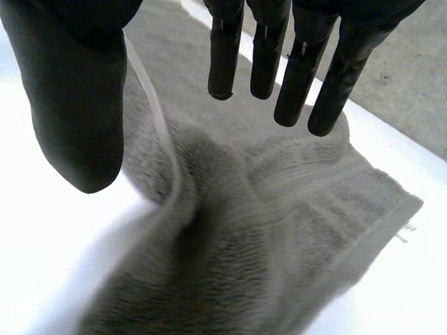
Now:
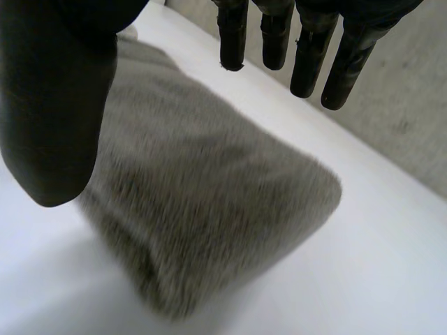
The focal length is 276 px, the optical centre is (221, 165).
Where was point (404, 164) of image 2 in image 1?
[402, 131]
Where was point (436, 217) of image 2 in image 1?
[430, 177]
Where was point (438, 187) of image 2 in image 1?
[437, 151]
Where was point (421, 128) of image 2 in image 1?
[418, 94]
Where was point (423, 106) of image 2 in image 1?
[419, 71]
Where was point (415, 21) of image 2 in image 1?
out of view
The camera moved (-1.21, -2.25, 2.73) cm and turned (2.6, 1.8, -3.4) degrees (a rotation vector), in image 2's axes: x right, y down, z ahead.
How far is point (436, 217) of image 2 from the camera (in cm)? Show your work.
Match in image 1: (430, 177)
Lens distortion: small
Without the rotation = (430, 177) rotated by (-2.6, -1.8, 3.4) degrees = (416, 201)
Shift in x = 416 - 436 = -20 px
Pixels from centre = 416 - 221 = 195 px
Depth = (focal length * move right - pixels from centre * move ahead) / shift = (276 * (-1.21) - 195 * 2.73) / (-20) = (-333.96 - 532.35) / (-20) = -866.31 / (-20) = 43.3 cm
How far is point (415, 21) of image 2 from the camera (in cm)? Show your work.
Match in image 1: out of view, so can't triangulate
Estimated depth ~ 52.7 cm
